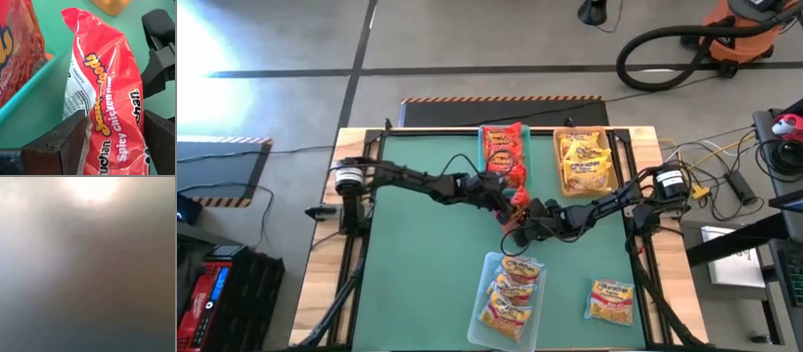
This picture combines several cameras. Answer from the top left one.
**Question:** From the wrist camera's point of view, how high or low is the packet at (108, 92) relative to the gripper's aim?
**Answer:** Moving 2.0 cm up aligns it.

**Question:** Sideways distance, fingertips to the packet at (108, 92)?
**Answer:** That's 0.5 cm to the left.

